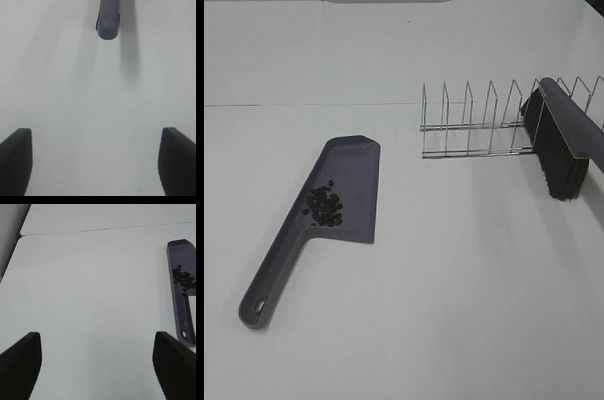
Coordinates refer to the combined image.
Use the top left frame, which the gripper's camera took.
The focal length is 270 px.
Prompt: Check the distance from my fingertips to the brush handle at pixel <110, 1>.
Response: About 26.3 centimetres straight-line.

